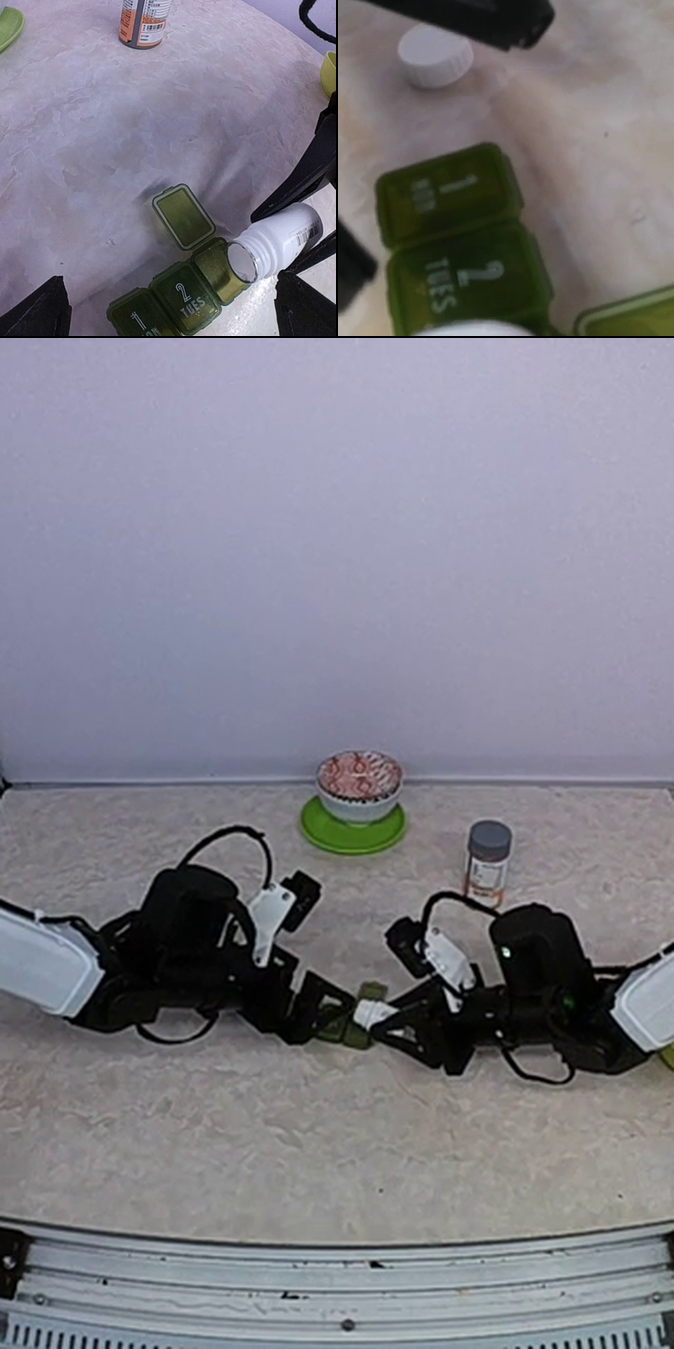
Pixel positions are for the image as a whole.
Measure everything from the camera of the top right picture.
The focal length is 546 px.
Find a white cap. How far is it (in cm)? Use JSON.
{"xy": [435, 56], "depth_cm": 21.1}
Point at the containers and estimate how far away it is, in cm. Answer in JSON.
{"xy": [455, 234], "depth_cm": 14.9}
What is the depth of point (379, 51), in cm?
24.1
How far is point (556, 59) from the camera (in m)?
0.21
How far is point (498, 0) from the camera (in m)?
0.14
